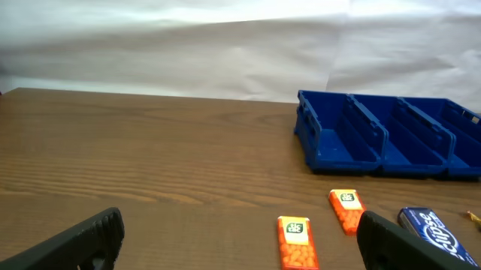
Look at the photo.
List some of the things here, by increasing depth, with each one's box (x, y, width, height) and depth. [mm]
orange tic tac box: [277, 216, 42, 54]; 261 mm
orange tic tac box: [328, 189, 38, 47]; 321 mm
blue plastic bin: [354, 94, 100, 82]; 410 mm
blue plastic bin: [405, 98, 76, 78]; 423 mm
blue plastic bin: [295, 91, 92, 81]; 504 mm

